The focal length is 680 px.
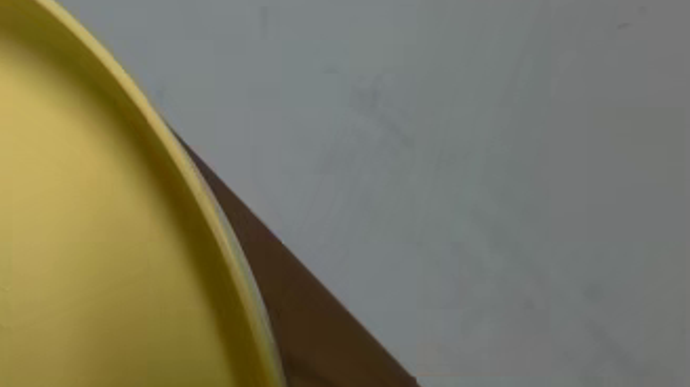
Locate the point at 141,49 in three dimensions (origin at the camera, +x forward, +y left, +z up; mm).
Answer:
(541, 165, 117)

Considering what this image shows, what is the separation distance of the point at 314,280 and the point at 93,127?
457mm

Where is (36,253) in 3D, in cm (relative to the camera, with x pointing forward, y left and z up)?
(12.1, 5.7, -1.1)

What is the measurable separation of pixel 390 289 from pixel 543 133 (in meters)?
0.164

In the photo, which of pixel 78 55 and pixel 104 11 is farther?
pixel 104 11

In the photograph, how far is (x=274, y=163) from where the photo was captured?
1.746 feet

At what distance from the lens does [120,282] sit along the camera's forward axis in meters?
0.116

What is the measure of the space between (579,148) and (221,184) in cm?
27.1

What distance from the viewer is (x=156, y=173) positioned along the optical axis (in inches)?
4.47

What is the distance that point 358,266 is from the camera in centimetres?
53.6

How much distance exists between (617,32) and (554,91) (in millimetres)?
49

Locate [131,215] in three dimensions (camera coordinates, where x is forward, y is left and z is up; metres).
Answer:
(0.115, 0.037, -0.004)

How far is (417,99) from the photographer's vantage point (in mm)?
479

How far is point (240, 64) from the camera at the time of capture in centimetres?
51.5

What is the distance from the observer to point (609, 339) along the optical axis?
48.5 centimetres

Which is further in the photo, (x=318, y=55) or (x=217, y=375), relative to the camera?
(x=318, y=55)

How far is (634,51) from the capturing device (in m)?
0.431

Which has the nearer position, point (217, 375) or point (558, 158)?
point (217, 375)

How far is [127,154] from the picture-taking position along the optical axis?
0.378 ft

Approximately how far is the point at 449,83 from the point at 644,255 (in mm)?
169

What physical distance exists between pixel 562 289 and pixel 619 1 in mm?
191
